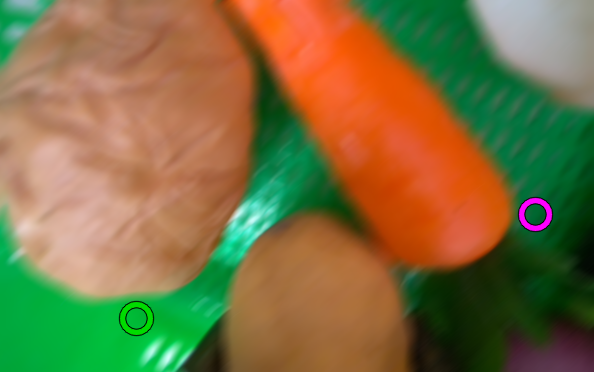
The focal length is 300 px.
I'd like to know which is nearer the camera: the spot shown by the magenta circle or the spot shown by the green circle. The spot shown by the magenta circle, by the look of it.
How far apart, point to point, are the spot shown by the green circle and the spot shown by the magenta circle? Close to 164 millimetres.
